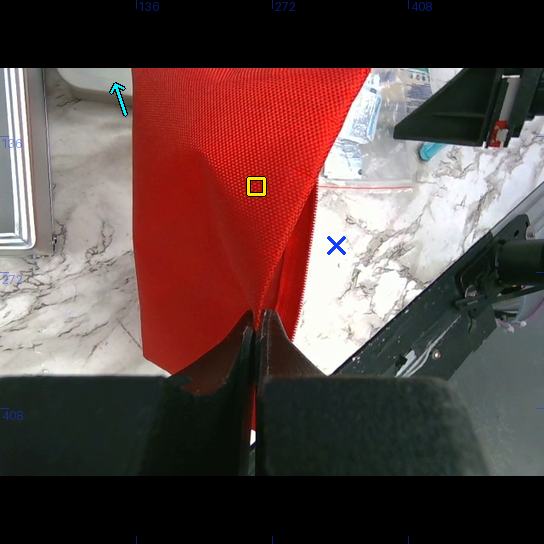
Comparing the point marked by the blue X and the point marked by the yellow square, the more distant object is the point marked by the blue X.
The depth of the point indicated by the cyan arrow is 19.8 cm.
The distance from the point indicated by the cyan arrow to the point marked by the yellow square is 15.4 cm.
